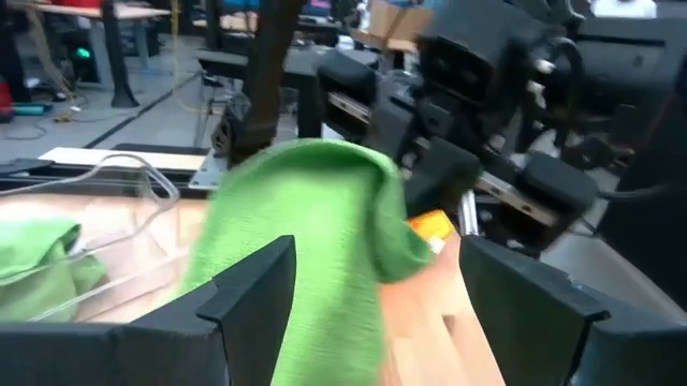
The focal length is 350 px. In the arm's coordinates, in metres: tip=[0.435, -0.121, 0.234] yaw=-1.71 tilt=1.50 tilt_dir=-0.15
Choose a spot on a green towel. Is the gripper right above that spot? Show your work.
Green towel: pixel (37, 240)
Going straight down, the gripper lands: below the image
Gap right in the image ≈ -0.305 m
Gap up in the image ≈ 0.203 m
Image right, in the arm's axes = (cos(yaw), sin(yaw)) = (cos(-1.71), sin(-1.71)) = (-0.139, -0.990)
Image up, in the arm's axes = (-sin(yaw), cos(yaw)) = (0.990, -0.139)
Move = gap right · image right + gap up · image up = -0.305 · (-0.139, -0.990) + 0.203 · (0.990, -0.139) = (0.243, 0.274) m
Target = tip + move = (0.435, -0.121) + (0.243, 0.274) = (0.678, 0.153) m
Length of the move = √(0.243² + 0.274²) = 0.366 m
Lined up (within 0.02 m)? 0.366 ≥ 0.02, so no
